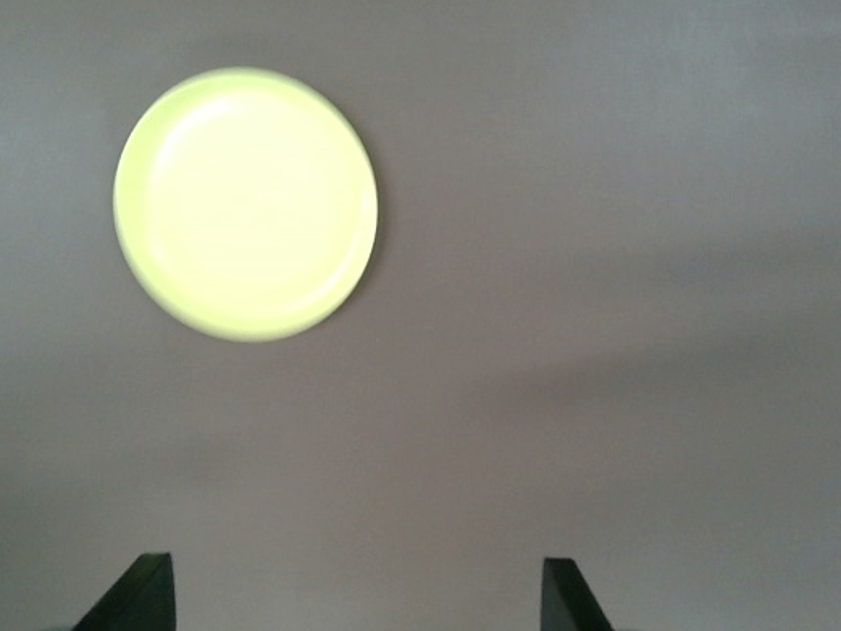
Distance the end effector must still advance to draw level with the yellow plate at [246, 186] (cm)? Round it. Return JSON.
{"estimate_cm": 30}
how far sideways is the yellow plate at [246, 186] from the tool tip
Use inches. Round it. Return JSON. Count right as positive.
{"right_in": -4}
